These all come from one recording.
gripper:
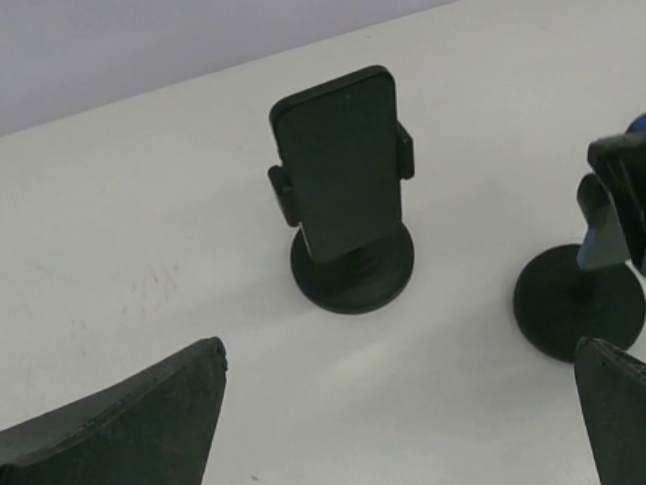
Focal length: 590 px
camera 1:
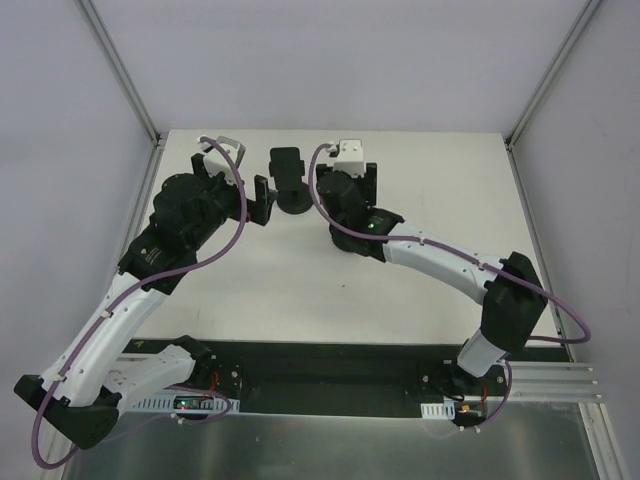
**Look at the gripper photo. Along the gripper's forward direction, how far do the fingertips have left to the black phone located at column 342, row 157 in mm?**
191 millimetres in the pointing direction.

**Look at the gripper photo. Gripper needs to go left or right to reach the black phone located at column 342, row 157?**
Left for the black phone located at column 342, row 157.

